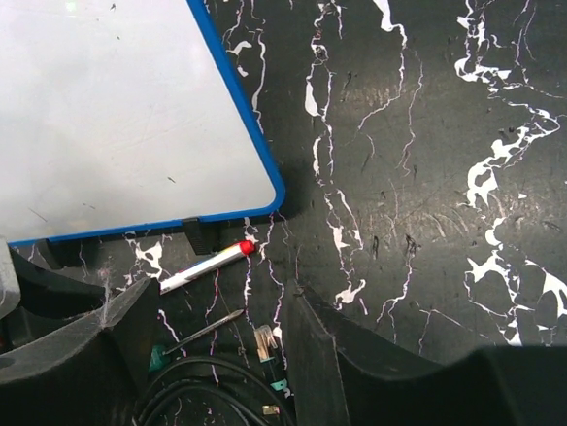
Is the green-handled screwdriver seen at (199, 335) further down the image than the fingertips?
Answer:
yes
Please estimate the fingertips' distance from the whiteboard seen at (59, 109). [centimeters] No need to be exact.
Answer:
~17 centimeters
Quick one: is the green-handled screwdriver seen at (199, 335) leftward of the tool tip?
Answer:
yes
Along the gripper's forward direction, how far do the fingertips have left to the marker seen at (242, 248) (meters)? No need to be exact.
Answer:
~0.11 meters
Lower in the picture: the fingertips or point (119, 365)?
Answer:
point (119, 365)
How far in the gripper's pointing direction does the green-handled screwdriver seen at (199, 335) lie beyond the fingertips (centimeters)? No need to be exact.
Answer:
~7 centimeters
